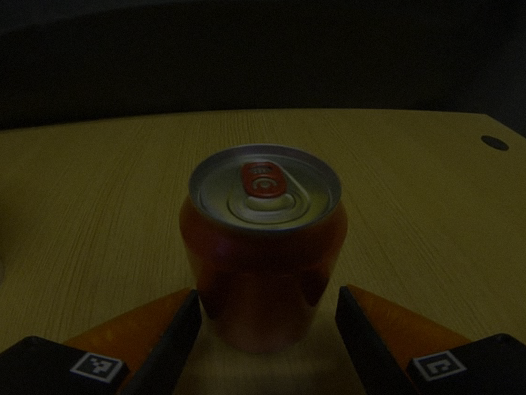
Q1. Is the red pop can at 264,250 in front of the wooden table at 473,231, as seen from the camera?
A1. yep

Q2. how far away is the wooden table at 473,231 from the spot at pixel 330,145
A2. 20.1 centimetres

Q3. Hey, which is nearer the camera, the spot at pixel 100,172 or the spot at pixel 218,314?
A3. the spot at pixel 218,314

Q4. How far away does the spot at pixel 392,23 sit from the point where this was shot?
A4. 33.3 centimetres

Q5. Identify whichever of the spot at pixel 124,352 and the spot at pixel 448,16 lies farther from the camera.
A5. the spot at pixel 448,16

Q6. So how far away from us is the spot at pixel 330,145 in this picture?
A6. 34.9 centimetres

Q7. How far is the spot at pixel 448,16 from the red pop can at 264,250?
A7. 51.1 centimetres

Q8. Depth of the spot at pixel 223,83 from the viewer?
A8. 39.2 centimetres

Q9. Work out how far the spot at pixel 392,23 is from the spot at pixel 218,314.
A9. 45.1 centimetres

